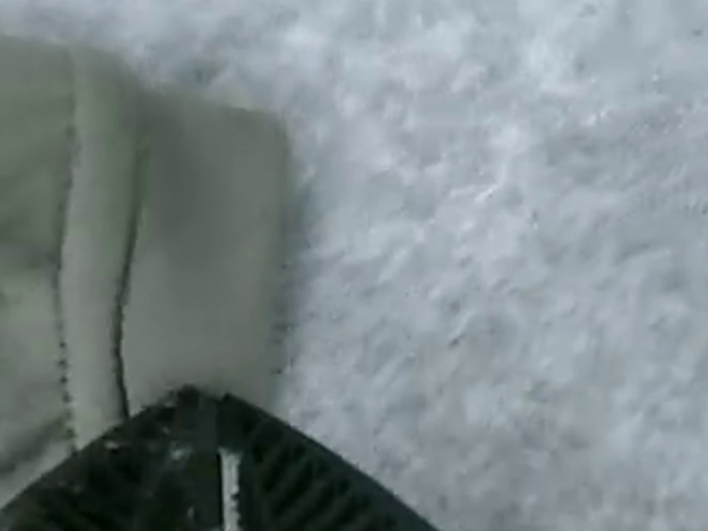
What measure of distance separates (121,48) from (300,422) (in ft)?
0.17

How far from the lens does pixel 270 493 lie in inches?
4.34

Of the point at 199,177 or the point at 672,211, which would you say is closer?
the point at 199,177

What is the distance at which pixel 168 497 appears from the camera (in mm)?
112

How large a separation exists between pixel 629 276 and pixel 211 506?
0.06m

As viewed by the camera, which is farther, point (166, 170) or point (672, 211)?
point (672, 211)

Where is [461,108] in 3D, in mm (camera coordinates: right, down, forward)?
(14, -20, 126)

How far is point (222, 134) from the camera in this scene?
0.12 m

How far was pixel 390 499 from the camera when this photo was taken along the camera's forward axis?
0.11 m

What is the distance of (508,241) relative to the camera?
0.431 feet

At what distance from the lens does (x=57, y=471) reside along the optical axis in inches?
4.22

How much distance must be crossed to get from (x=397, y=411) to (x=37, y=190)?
0.182ft

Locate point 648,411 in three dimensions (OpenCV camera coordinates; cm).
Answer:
(4.2, 2.1, 14.3)

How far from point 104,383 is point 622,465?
7.5 centimetres

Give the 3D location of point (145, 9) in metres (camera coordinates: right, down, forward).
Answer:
(-0.024, -0.030, 0.113)

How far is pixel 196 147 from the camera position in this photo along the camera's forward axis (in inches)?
4.56

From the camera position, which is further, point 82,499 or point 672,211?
point 672,211

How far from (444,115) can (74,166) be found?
0.152ft

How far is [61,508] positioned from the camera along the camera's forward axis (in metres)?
0.10

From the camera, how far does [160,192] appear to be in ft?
0.38

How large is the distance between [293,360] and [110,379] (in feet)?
0.08
